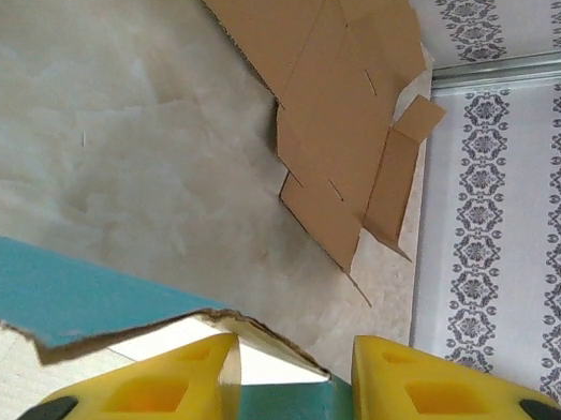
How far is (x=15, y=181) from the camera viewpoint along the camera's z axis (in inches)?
7.21

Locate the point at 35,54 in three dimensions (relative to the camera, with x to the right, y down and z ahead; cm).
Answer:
(-10.8, -6.9, 18.7)

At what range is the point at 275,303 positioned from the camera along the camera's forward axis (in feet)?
1.125

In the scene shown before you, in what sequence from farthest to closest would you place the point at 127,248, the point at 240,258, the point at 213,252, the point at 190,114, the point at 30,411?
1. the point at 240,258
2. the point at 213,252
3. the point at 190,114
4. the point at 127,248
5. the point at 30,411

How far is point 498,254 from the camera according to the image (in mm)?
644

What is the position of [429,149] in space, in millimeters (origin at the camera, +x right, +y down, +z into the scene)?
(264, -107, 737)

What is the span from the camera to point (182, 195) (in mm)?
259

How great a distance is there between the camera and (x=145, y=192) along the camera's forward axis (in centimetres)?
23.7

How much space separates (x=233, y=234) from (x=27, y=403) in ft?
0.494

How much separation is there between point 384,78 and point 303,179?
0.219 metres

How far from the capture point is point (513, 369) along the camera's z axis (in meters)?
0.604

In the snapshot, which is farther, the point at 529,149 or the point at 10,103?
the point at 529,149

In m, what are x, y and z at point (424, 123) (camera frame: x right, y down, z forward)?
(0.179, -0.107, 0.517)

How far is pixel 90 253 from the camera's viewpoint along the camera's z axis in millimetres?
213

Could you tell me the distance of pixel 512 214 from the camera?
0.643 meters

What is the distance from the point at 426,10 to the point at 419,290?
434mm

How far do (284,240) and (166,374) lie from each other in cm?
27.9

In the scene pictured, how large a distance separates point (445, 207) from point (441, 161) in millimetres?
82

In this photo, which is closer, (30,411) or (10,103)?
(30,411)

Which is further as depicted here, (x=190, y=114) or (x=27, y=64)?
(x=190, y=114)

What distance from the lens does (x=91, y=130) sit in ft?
0.688

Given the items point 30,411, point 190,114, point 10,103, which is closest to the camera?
point 30,411

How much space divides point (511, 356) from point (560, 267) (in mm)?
148
